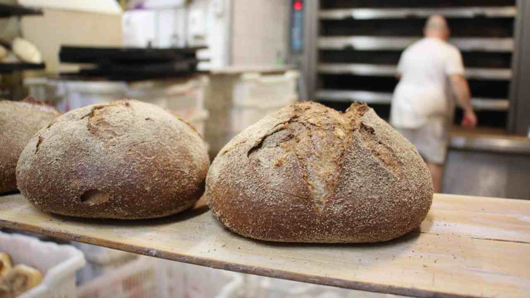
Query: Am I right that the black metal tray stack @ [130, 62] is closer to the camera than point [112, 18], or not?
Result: yes
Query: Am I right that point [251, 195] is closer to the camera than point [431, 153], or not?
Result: yes
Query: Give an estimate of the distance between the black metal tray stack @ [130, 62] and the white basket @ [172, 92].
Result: 0.45 m
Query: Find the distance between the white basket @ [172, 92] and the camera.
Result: 4.92 m
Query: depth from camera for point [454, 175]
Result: 5.53 m
